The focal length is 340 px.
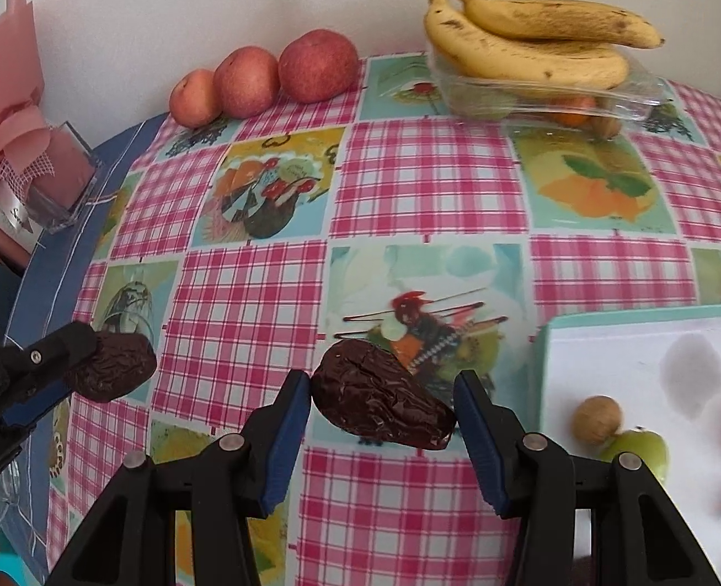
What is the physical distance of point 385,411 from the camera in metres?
0.106

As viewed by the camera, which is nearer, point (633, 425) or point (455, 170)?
point (633, 425)

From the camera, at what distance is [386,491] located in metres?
0.147

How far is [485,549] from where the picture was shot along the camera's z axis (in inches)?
4.81

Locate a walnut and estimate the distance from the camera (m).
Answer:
(597, 418), 0.116 m

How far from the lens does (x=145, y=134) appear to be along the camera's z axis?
37.4 cm

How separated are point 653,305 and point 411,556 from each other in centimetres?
19.3

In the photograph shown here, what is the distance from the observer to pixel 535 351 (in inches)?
6.12

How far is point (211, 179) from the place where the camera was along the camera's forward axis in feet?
0.878

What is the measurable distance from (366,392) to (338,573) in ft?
0.387

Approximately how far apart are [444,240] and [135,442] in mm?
254

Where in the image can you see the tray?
[673, 323]

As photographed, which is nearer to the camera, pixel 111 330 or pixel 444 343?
pixel 444 343

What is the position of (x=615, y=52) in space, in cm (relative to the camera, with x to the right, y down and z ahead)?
(19.4, -18.8, 15.4)

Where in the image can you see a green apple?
(643, 453)

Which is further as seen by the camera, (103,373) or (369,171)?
(369,171)

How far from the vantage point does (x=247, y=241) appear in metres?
0.227

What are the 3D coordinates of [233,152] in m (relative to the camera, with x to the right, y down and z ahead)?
(-0.119, -0.130, 0.279)

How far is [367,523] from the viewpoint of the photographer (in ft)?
0.465

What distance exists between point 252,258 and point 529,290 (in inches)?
6.87
